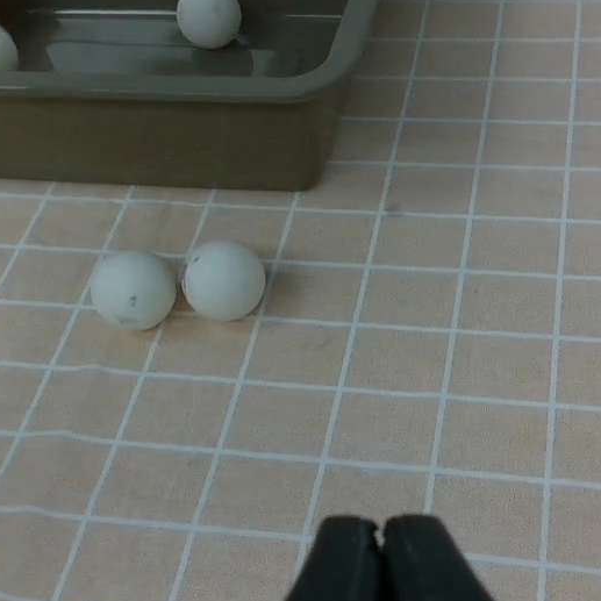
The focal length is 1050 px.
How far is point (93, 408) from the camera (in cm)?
49.3
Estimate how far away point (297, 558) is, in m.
0.43
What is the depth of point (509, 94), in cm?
61.2
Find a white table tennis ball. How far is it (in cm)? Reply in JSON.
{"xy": [207, 1], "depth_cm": 64.8}
